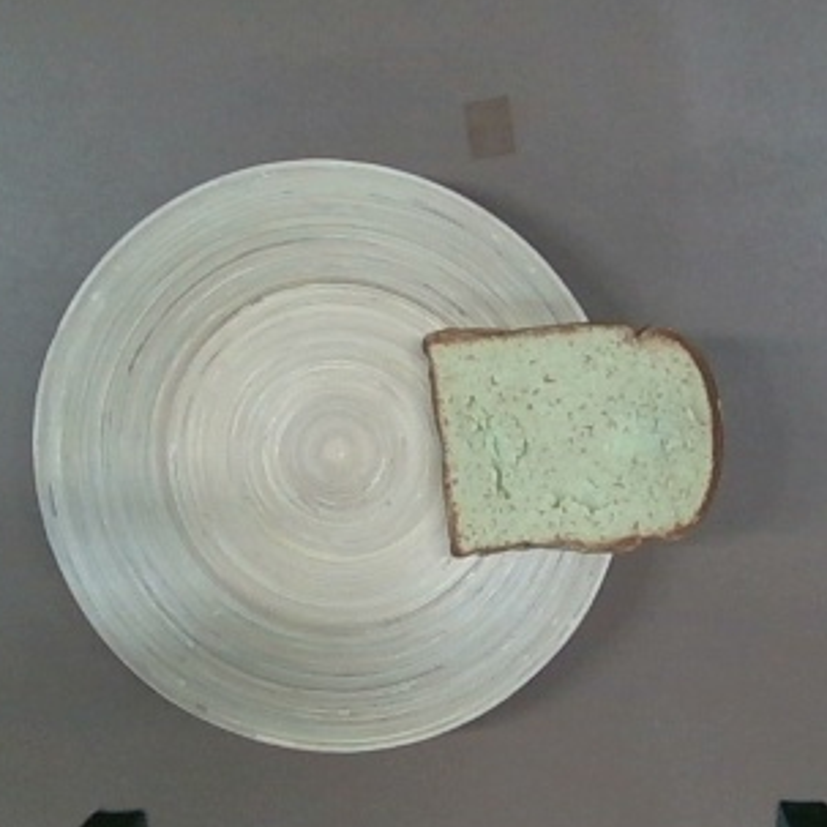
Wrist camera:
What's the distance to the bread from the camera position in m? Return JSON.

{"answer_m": 0.517}

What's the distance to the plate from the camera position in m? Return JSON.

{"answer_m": 0.566}

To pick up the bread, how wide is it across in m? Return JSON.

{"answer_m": 0.140}

